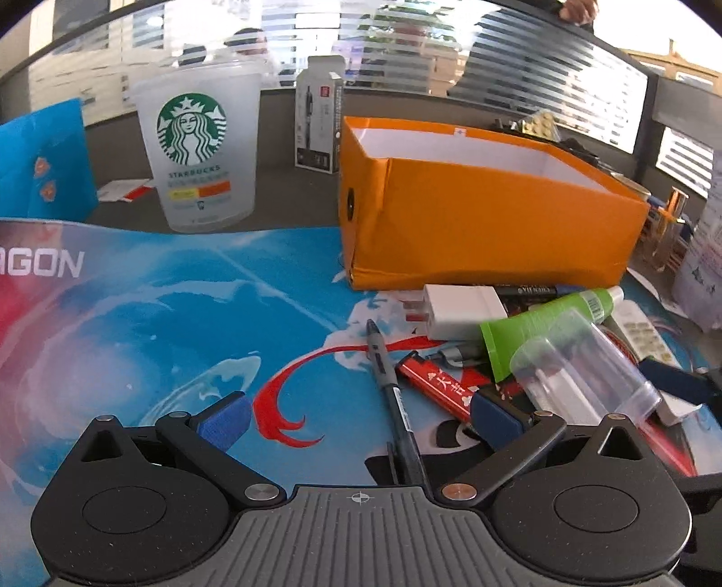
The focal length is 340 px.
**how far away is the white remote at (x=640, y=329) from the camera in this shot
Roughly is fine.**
22 cm.

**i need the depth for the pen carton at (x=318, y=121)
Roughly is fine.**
43 cm.

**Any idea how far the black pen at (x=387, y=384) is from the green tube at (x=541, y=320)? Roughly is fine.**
11 cm.

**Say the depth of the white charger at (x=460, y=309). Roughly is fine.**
21 cm.

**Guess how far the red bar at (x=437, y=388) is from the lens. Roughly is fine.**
18 cm.

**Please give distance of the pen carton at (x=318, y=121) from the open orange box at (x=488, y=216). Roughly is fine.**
33 cm.

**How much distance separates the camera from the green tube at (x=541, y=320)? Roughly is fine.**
20 cm.

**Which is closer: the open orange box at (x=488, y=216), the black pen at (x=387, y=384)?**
The black pen.

